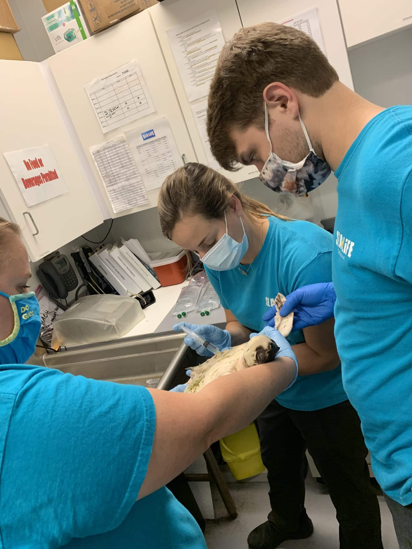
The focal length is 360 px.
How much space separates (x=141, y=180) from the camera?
2236mm

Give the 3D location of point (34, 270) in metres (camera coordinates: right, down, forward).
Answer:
(-1.07, -0.02, 2.25)

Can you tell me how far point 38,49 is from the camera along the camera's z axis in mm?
2527

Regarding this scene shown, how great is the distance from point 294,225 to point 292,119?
0.52 m

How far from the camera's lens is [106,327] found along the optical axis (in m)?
1.96

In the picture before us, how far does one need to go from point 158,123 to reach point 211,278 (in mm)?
1144

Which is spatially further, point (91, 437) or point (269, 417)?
point (269, 417)

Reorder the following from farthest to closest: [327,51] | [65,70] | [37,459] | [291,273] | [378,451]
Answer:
[65,70], [327,51], [291,273], [378,451], [37,459]

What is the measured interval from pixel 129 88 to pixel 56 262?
43.9 inches

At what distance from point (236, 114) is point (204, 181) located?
1.45ft

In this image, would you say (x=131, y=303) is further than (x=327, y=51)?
Yes

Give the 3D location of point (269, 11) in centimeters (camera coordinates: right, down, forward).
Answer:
(31, -131, 179)

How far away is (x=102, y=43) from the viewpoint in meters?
2.02

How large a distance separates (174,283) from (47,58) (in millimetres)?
1699

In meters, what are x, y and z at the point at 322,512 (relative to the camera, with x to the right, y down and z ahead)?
(0.58, 1.18, 1.79)

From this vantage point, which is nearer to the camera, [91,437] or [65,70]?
[91,437]

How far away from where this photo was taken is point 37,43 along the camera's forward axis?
2.51m

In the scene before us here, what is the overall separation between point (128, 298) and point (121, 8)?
1.58 m

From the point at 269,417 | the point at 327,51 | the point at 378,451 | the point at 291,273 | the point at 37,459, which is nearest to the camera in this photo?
the point at 37,459

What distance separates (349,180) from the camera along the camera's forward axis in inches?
25.4

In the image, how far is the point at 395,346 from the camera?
2.19 ft

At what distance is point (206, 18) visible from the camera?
6.10 feet

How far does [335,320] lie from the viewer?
0.83 meters
